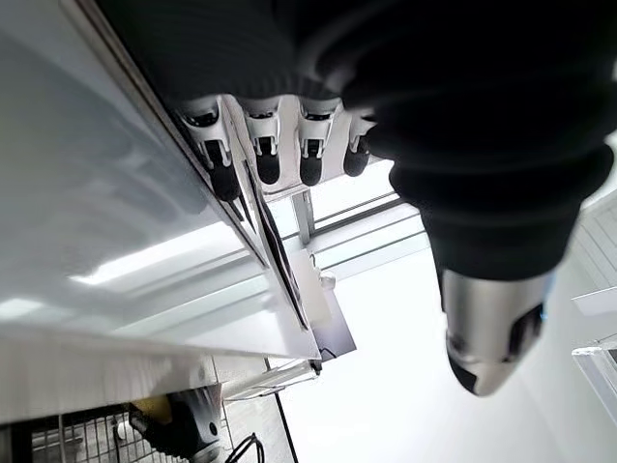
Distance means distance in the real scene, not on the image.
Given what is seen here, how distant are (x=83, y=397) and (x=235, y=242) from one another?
0.09 metres

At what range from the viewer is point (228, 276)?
0.17 metres

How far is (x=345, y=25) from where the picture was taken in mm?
49

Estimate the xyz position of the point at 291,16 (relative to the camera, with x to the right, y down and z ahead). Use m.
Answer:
(-0.003, -0.036, 0.052)

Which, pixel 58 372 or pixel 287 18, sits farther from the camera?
pixel 58 372

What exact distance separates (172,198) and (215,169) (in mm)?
26

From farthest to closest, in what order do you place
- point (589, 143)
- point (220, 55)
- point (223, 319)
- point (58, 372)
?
point (223, 319) > point (58, 372) > point (220, 55) > point (589, 143)

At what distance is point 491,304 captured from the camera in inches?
2.46

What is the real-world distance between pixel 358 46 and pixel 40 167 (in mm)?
70

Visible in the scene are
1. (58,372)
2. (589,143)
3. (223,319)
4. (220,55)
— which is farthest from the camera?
(223,319)

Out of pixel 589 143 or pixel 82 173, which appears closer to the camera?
pixel 589 143

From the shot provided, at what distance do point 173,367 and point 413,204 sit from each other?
0.484 feet

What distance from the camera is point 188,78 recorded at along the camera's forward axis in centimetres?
7.6

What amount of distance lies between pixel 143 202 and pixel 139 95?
0.102ft

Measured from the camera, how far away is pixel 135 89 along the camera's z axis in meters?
0.09

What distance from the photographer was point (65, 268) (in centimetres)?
7.6

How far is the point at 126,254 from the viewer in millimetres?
94

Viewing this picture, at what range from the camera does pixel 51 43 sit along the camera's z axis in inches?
2.52

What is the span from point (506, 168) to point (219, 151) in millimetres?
104

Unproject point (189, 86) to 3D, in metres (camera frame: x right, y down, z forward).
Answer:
(-0.030, -0.036, 0.079)

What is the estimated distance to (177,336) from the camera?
0.12 m

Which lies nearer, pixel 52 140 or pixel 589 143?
pixel 589 143

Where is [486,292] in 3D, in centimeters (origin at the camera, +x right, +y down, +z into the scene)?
(3.7, 1.3, 6.2)
